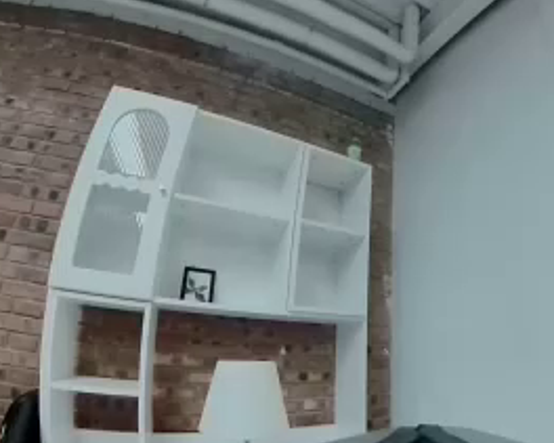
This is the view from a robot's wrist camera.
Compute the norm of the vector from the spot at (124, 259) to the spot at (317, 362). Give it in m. My estimate is 0.832 m.
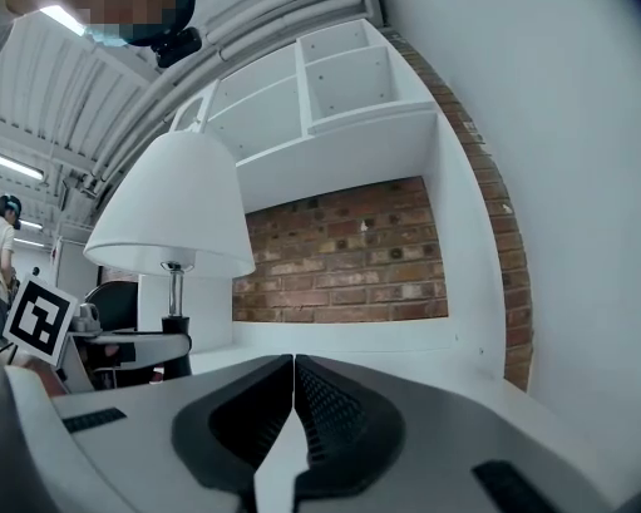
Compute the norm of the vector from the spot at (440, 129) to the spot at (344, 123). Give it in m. My estimate is 0.207 m.
